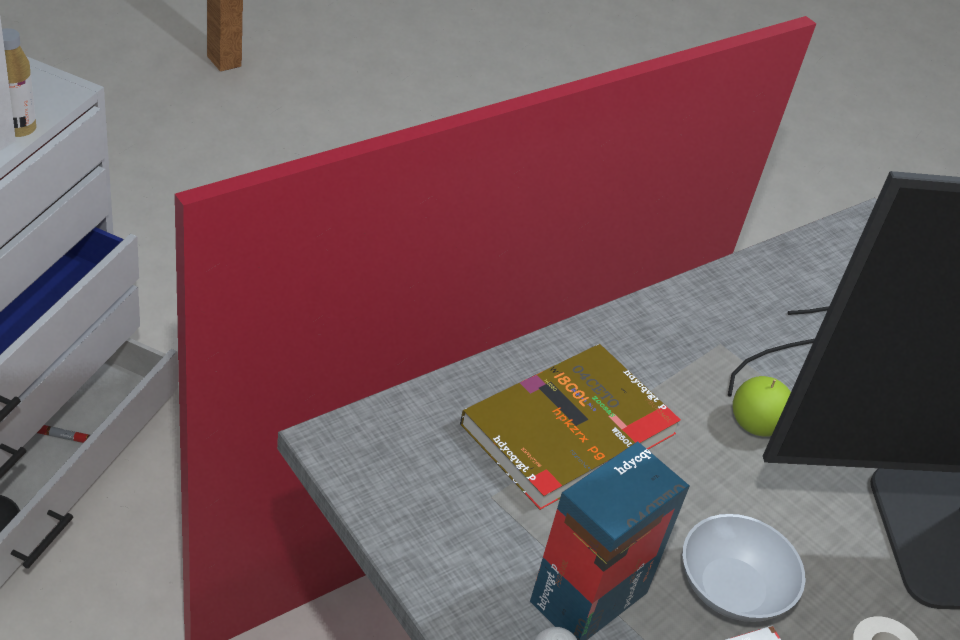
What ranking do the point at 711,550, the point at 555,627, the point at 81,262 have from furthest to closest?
the point at 81,262 > the point at 711,550 > the point at 555,627

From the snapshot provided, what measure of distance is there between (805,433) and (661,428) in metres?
0.189

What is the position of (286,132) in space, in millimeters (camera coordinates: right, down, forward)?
(-404, -392, 2755)

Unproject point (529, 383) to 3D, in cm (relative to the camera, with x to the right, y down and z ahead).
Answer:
(5.1, 6.5, 136.0)

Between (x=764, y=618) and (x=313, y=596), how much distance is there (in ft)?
3.034

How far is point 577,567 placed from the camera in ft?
3.648

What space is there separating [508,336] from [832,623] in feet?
2.248

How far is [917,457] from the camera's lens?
121.8 centimetres

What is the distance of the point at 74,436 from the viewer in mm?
2063

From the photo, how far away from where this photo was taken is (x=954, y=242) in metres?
1.033

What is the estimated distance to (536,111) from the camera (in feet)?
4.959

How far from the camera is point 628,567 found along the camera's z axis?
1.127m

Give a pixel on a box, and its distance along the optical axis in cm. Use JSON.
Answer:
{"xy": [607, 541], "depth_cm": 106.4}

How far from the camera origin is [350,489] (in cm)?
125.7

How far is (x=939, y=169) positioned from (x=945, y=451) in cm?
194.8

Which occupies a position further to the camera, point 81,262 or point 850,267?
point 81,262

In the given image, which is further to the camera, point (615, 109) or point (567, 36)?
point (567, 36)

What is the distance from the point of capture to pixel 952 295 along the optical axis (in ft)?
3.523

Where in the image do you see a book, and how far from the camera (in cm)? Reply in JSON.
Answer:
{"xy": [567, 423], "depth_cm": 132.7}
